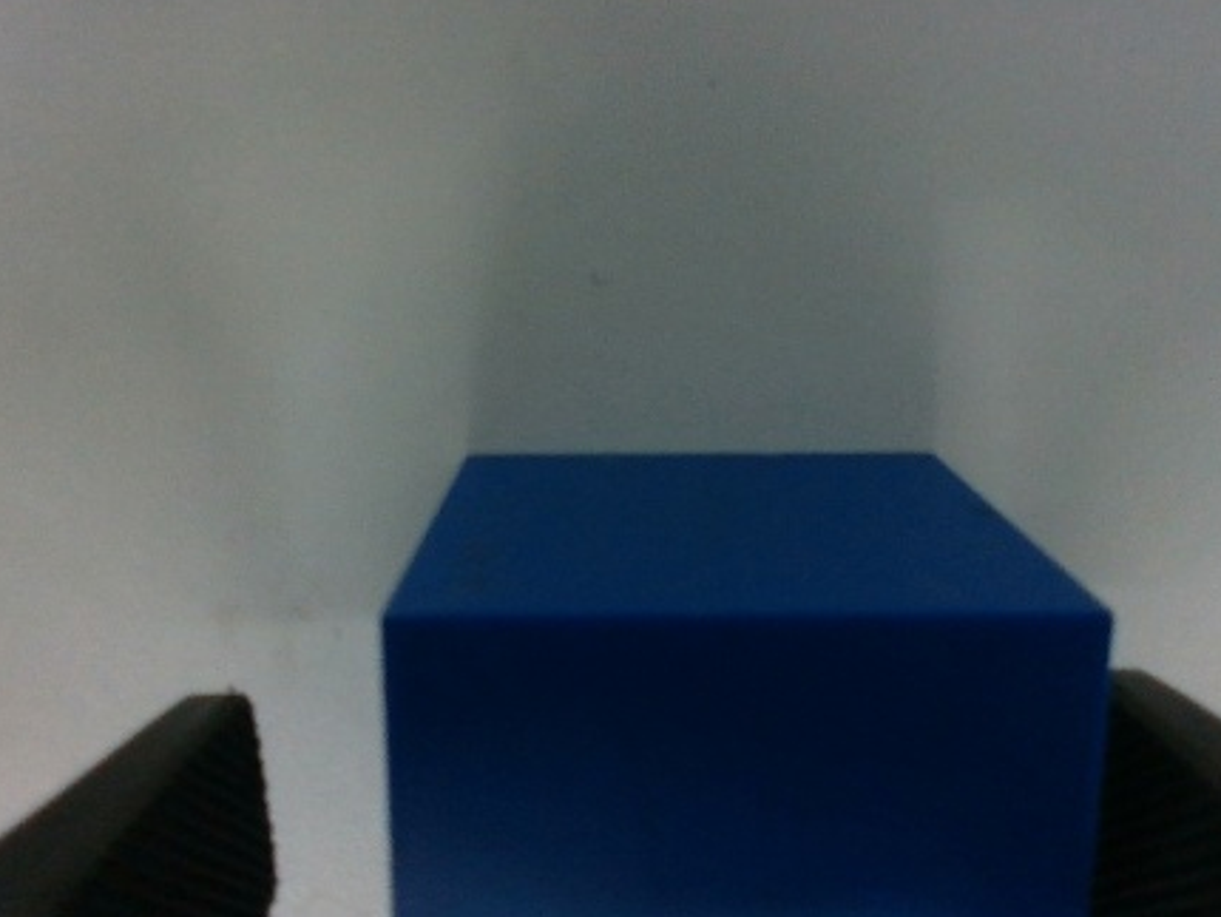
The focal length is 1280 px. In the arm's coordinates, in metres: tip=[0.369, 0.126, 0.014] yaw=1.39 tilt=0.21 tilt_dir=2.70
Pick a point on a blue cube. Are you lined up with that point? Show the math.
Blue cube: at (745, 711)
Where the gripper would land: (679, 832)
Gap right in the image ≈ 0.003 m
Gap up in the image ≈ 0.018 m
Image right, in the arm's axes = (cos(yaw), sin(yaw)) = (cos(1.39), sin(1.39)) = (0.180, 0.984)
Image up, in the arm's axes = (-sin(yaw), cos(yaw)) = (-0.984, 0.180)
Move = gap right · image right + gap up · image up = 0.003 · (0.180, 0.984) + 0.018 · (-0.984, 0.180) = (-0.017, 0.006) m
Target = tip + move = (0.369, 0.126) + (-0.017, 0.006) = (0.352, 0.132) m
Distance to move = √((-0.017)² + 0.006²) = 0.018 m
Lined up (within 0.02 m)? 0.018 < 0.02, so yes
